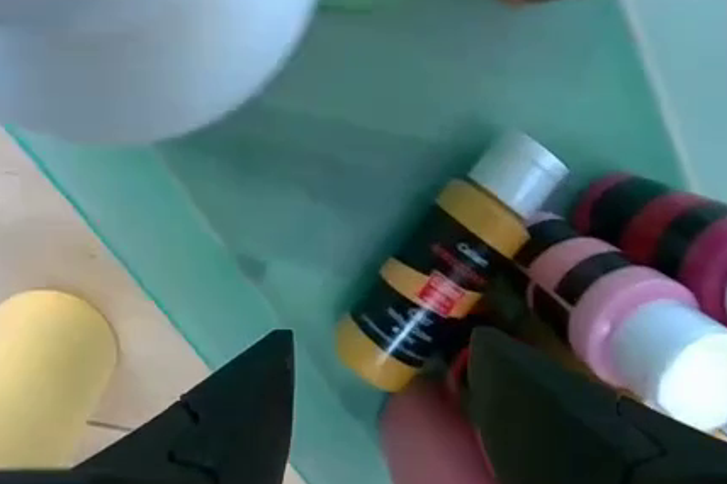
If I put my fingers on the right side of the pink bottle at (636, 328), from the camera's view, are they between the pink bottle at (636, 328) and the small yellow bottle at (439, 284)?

no

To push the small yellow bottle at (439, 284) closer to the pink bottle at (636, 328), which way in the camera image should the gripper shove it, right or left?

right

